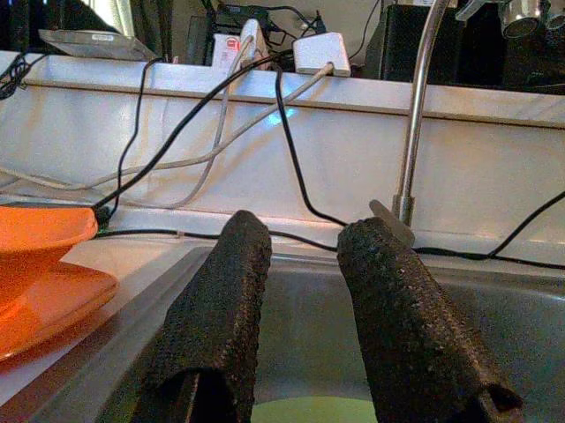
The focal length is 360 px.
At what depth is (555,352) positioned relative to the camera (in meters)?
0.391

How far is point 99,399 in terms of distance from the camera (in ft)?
0.560

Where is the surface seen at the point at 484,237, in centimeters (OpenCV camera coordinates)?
(29.4, 4.5, 50.5)

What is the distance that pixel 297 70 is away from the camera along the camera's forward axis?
452 millimetres

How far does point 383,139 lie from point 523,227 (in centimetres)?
22.4

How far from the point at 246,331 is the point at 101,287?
0.720 ft

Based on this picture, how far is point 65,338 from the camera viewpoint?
0.707ft

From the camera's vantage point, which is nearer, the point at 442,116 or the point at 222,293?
the point at 222,293

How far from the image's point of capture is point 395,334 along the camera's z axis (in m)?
0.068

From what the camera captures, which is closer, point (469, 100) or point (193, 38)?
point (469, 100)

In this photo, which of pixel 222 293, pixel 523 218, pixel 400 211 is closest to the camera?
pixel 222 293

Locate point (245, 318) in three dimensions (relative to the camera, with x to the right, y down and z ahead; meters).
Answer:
(-0.007, 0.021, 0.065)

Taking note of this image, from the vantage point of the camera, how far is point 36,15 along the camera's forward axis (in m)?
0.441

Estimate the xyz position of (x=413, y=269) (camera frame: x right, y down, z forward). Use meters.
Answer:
(0.028, 0.013, 0.075)

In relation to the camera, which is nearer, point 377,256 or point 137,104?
point 377,256

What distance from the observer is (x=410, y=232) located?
0.407m

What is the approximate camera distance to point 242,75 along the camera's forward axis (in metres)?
0.467

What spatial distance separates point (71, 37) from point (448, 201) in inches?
21.52

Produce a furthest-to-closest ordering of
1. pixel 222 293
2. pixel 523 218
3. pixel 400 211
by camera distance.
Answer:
pixel 523 218 → pixel 400 211 → pixel 222 293

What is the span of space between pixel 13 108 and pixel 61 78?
0.088 metres

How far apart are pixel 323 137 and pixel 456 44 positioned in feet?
0.872

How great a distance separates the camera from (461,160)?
0.494 meters

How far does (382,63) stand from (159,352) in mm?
592
